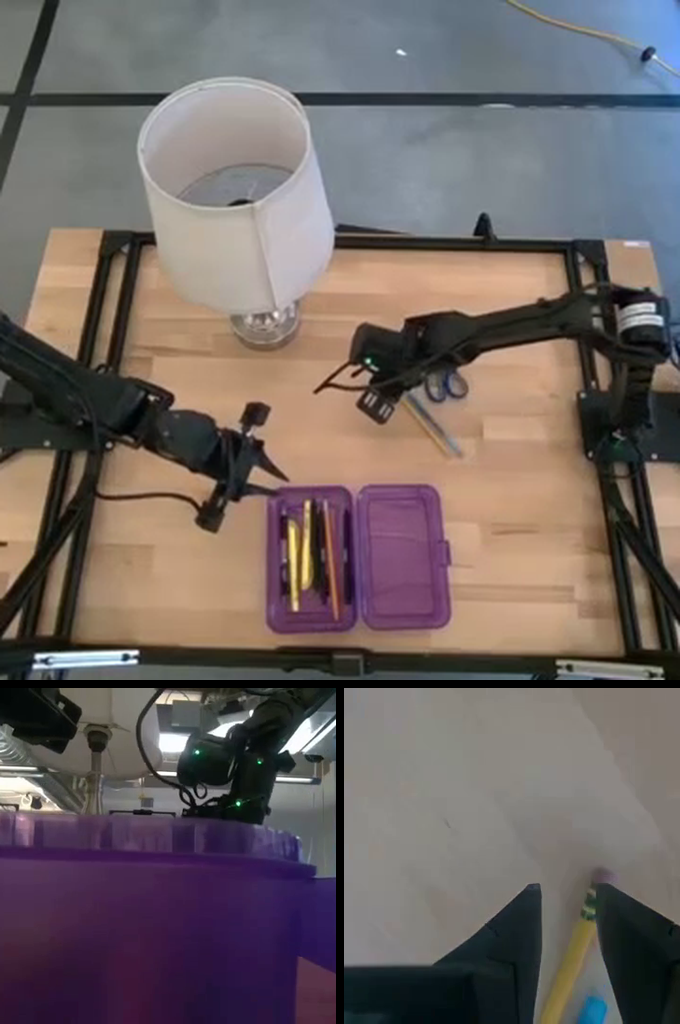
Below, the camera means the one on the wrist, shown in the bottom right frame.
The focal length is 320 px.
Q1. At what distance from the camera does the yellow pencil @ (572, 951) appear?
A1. 116 millimetres

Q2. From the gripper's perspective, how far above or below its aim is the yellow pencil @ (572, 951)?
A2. down by 21 millimetres

